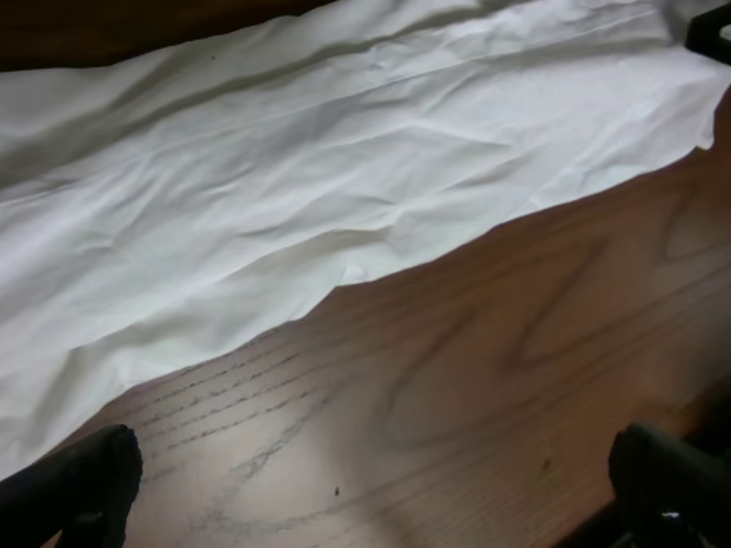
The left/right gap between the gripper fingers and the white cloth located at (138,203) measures 10.0 cm to the left.
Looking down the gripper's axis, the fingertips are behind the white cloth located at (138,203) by 12.9 cm.
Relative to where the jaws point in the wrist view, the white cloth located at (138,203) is 0.7 cm up.
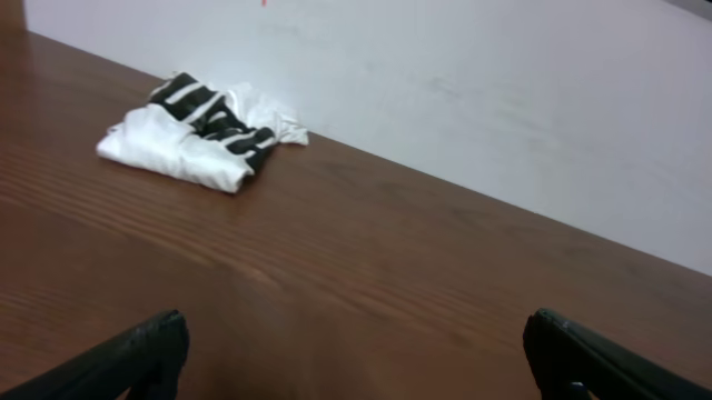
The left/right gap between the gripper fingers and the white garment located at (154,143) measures 21.2 cm to the left.
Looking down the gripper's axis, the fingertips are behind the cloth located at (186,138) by 31.0 cm.
